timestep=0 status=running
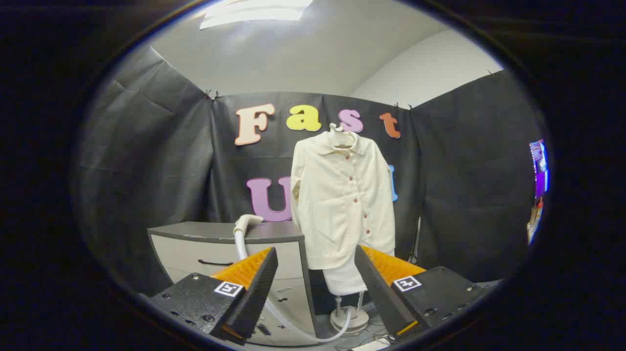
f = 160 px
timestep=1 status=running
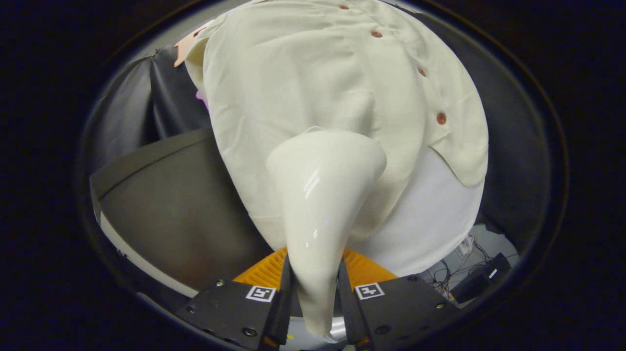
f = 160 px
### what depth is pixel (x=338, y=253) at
approx. 10.5cm

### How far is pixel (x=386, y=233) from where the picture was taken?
approx. 19.7cm

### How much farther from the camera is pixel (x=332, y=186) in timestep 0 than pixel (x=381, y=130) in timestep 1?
43.0cm

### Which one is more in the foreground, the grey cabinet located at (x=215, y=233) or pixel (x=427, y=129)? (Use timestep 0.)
the grey cabinet located at (x=215, y=233)

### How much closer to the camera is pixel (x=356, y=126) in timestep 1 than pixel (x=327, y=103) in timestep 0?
94.3cm

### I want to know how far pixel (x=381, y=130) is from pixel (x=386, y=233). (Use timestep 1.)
approx. 15.7cm

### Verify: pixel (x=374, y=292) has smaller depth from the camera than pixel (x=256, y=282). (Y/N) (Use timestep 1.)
Y

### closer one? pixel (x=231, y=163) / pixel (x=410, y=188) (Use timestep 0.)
pixel (x=231, y=163)

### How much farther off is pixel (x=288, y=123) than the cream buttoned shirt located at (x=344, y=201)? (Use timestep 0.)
approx. 40.0cm

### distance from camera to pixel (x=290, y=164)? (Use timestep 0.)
approx. 95.8cm

